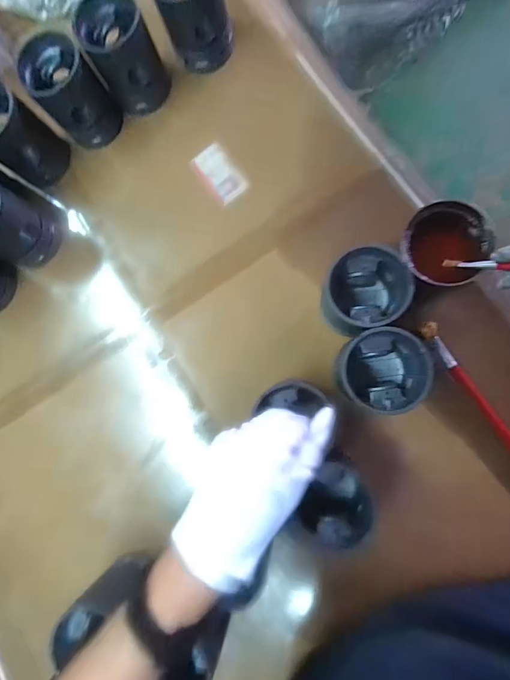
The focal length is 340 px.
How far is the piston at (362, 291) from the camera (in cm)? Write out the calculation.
Opposite edges: (322, 290), (415, 290)
Real size ~ 11.0 cm
Apparent size = 415 - 322 = 93 px
Depth = focal length * real size / apparent size = 340 * 11.0 / 93 = 40.2 cm
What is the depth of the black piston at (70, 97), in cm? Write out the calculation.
Opposite edges: (30, 38), (106, 145)
Real size ~ 19.3 cm
Apparent size = sqrt((106 - 30)**2 + (145 - 38)**2) = 131 px
Depth = focal length * real size / apparent size = 340 * 19.3 / 131 = 50.1 cm
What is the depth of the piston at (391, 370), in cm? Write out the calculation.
Opposite edges: (336, 370), (434, 370)
Real size ~ 11.3 cm
Apparent size = 434 - 336 = 98 px
Depth = focal length * real size / apparent size = 340 * 11.3 / 98 = 39.2 cm
